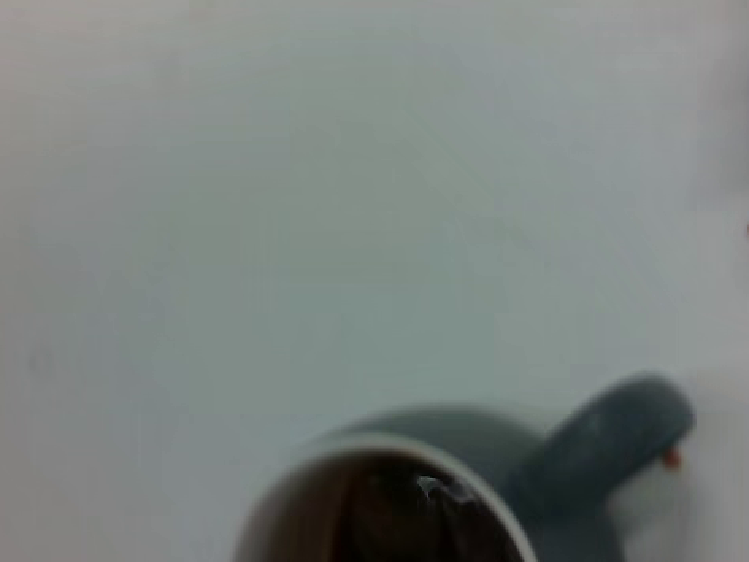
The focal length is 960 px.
The grey cup lies, in relation to the single handle, on the left side of it in the image.
The answer for where the single handle is vertically in the image relative to the grey cup is up.
